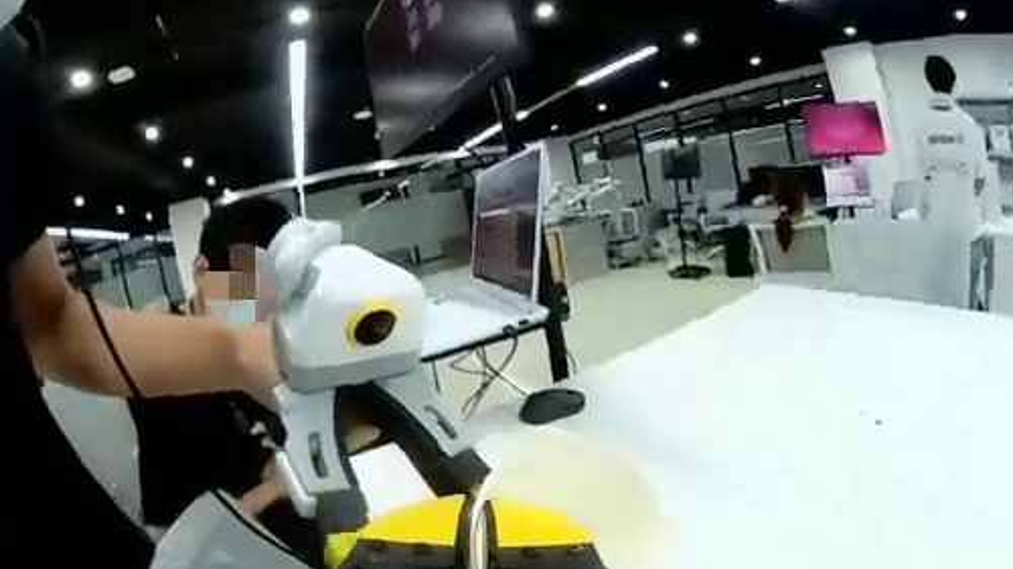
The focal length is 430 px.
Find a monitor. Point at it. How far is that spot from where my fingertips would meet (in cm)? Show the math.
Where the fingertips would meet: pixel (507, 466), depth ≈ 12.8 cm
Monitor: pixel (507, 187), depth ≈ 71.2 cm
Forward = object depth − fingertip depth = 71.2 − 12.8 = 58.4 cm
Right of the fingertips ≈ 5.0 cm
Down from the fingertips ≈ -23.5 cm
Straight-line distance = √(forward² + right² + down²) = √(58.4² + 5.0² + (-23.5)²) = 63.1 cm
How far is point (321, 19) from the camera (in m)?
2.356
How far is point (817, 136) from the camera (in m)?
1.938
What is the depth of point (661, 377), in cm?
65.9
